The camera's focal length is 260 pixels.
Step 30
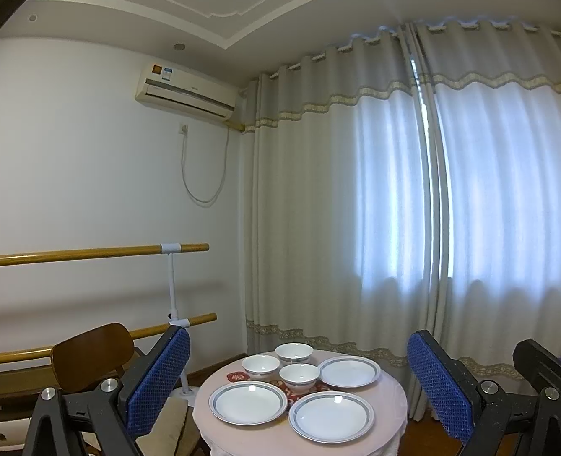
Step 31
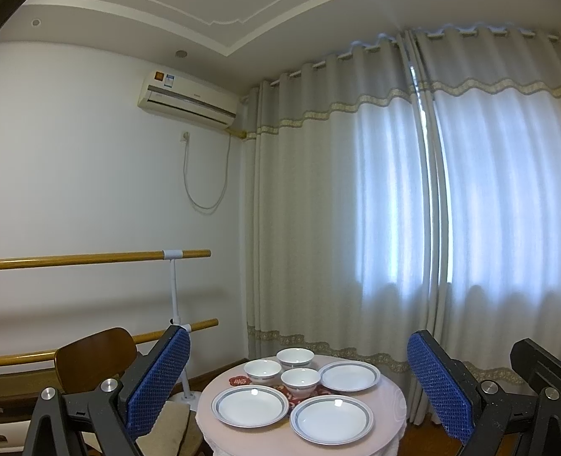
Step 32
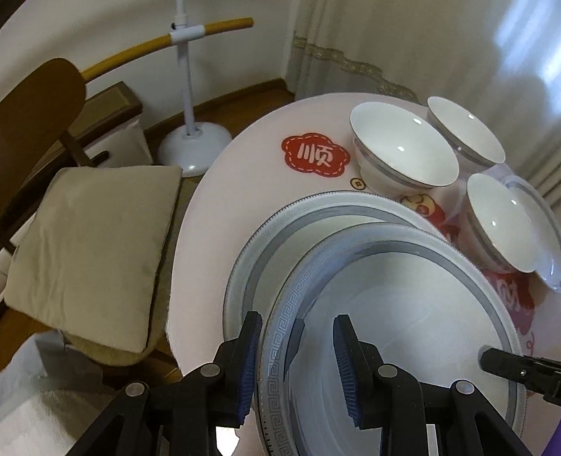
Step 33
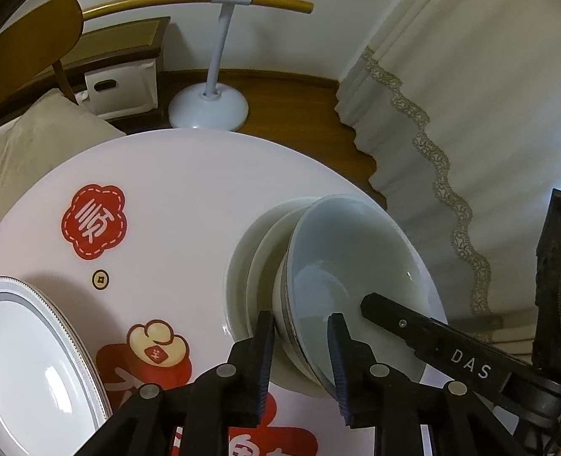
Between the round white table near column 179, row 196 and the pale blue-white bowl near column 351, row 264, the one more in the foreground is the pale blue-white bowl.
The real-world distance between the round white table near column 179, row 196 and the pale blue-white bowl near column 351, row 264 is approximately 18 cm.
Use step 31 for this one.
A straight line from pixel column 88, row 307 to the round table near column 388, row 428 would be 164 cm long.
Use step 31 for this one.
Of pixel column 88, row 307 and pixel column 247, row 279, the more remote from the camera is pixel column 247, row 279.
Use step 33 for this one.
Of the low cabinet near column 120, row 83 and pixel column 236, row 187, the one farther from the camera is the low cabinet near column 120, row 83.
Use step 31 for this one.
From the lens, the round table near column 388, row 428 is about 43 cm away.
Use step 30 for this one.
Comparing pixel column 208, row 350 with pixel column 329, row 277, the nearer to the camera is pixel column 329, row 277.
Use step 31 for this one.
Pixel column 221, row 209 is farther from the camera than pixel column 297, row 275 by 36 cm.
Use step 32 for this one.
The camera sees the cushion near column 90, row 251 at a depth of 49 cm.
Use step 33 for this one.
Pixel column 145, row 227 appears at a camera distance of 23 cm.
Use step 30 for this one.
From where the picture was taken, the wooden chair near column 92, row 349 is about 73 cm away.
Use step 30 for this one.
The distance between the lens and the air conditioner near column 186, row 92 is 167 cm.
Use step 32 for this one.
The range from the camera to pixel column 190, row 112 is 121 cm.
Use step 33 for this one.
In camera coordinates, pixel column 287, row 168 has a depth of 29 cm.
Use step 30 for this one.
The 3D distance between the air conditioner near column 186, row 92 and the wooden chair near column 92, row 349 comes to 175 cm.
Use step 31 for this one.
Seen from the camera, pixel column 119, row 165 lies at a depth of 146 cm.
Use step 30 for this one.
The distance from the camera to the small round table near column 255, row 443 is 40 cm.
